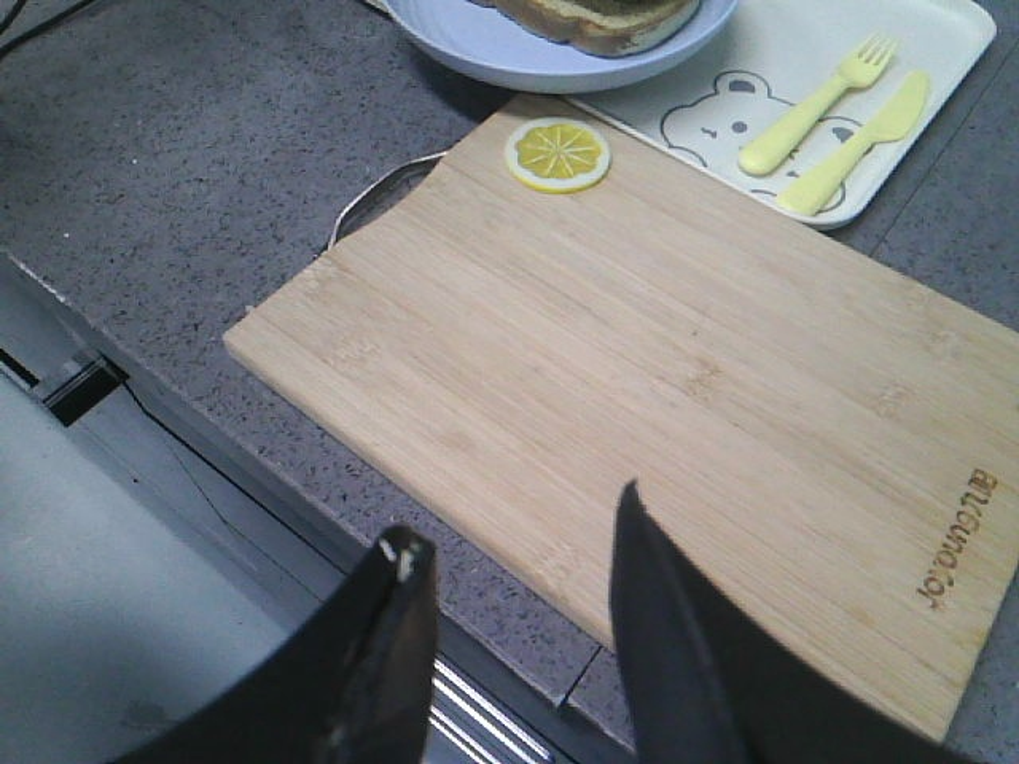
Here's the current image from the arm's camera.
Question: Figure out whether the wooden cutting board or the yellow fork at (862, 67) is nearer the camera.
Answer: The wooden cutting board.

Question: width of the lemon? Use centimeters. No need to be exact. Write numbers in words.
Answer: Six centimetres.

